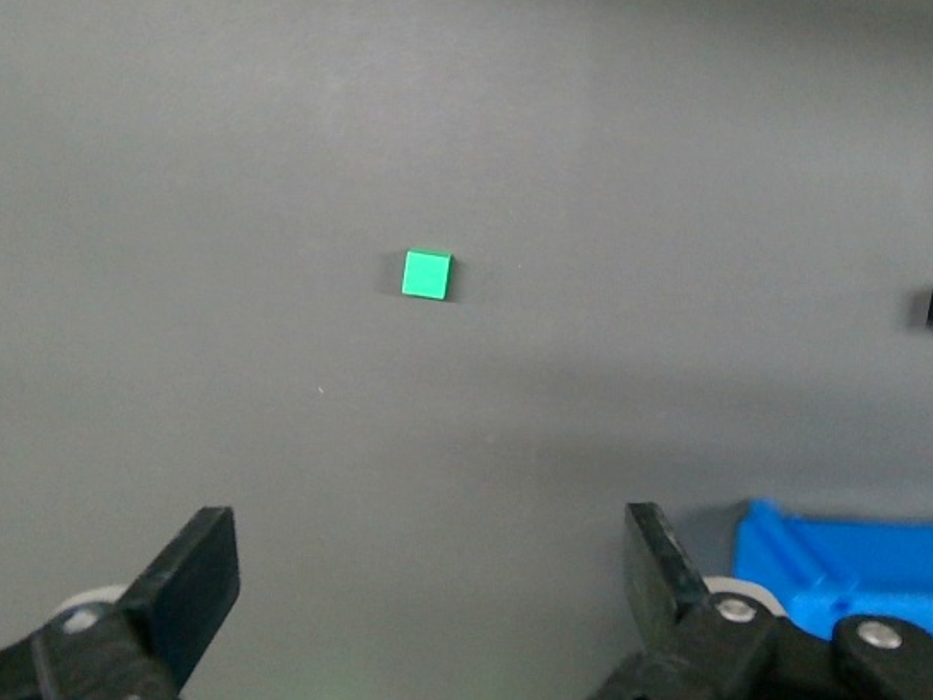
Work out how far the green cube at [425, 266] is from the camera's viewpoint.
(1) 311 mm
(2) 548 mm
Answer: (2) 548 mm
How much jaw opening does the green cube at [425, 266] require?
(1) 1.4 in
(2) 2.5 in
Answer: (1) 1.4 in
